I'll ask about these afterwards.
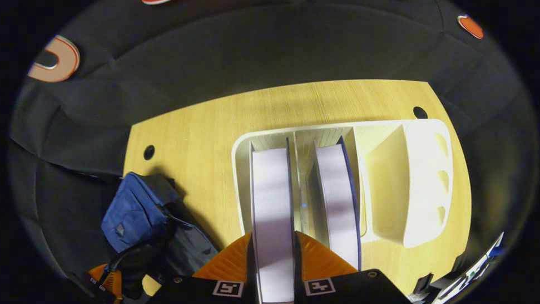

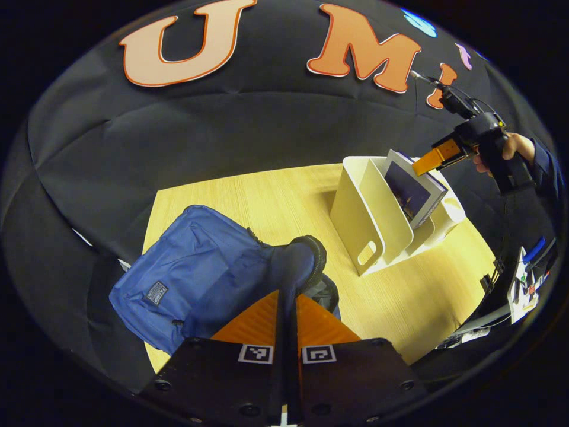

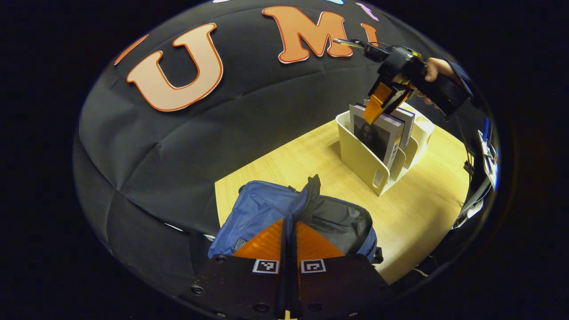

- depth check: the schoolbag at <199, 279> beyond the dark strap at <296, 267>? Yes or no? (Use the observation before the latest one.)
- yes
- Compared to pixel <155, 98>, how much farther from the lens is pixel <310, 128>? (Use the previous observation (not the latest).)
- about 22.7 cm
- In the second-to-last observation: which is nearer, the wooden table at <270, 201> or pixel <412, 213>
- pixel <412, 213>
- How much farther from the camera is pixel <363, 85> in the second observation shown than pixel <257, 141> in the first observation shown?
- 13.9 cm
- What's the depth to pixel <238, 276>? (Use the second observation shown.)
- about 31.8 cm
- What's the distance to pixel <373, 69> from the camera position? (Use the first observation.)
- about 37.7 cm
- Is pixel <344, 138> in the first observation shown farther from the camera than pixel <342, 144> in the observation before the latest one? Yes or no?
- no
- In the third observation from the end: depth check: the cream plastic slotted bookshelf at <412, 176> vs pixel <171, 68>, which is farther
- pixel <171, 68>
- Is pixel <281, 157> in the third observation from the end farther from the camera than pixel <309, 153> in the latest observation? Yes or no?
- no
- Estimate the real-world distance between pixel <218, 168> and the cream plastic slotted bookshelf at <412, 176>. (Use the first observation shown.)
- about 42.6 cm
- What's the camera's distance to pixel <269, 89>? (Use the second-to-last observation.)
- about 37.3 cm
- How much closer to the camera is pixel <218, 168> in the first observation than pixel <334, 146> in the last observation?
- 12.6 cm
